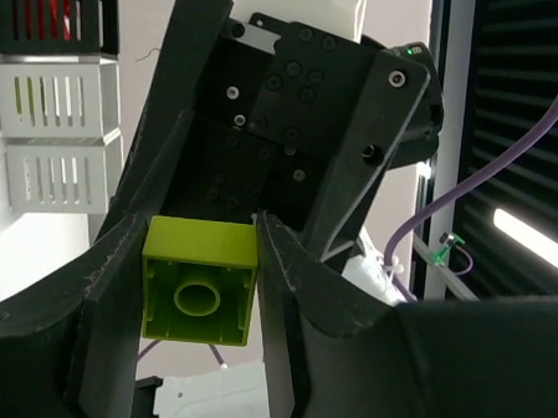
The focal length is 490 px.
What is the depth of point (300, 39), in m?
0.200
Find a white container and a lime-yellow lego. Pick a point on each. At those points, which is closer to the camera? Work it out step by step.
White container: pixel (56, 174), depth: about 51.4 cm
Lime-yellow lego: pixel (199, 261), depth: about 13.2 cm
Compare the depths: 13.2 < 51.4
Closer to the camera: lime-yellow lego
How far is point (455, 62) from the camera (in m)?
3.426
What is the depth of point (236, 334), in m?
0.144
